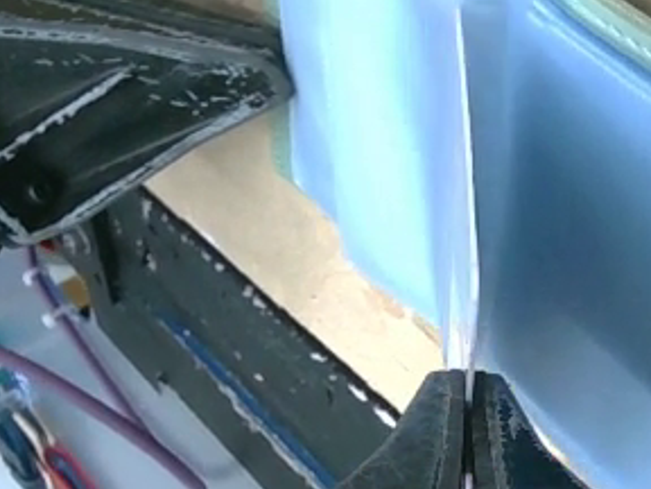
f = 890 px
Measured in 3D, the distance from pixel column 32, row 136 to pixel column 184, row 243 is 12.1 cm.
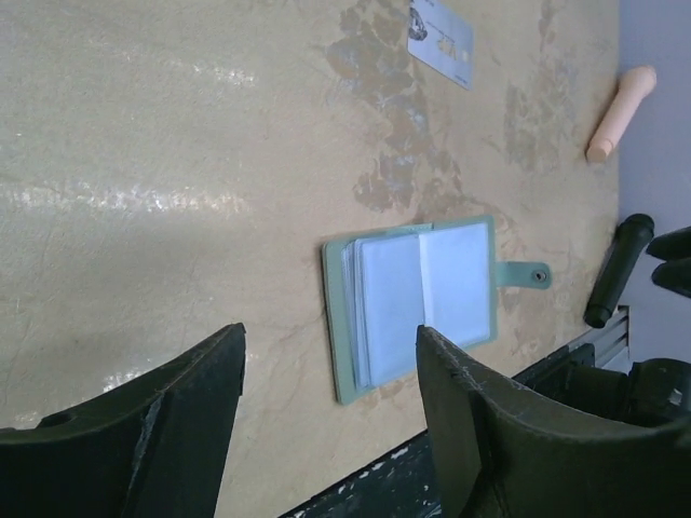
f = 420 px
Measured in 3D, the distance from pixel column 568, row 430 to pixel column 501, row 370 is 38.2 cm.
